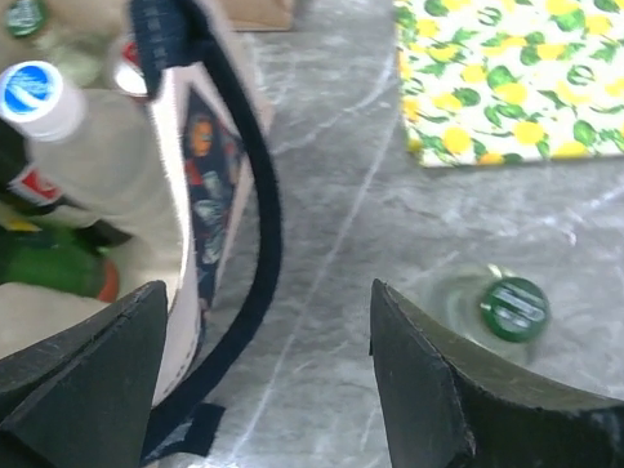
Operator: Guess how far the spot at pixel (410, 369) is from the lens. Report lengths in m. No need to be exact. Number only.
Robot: 0.10
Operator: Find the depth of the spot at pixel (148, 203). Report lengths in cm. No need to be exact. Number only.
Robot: 28
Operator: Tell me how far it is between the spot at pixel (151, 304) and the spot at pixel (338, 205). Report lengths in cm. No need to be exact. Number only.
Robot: 28
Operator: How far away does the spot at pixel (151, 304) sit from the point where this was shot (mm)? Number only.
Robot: 128
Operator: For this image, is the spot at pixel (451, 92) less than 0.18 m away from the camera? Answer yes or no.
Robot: No.
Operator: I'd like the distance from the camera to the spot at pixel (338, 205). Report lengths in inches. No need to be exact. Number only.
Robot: 16
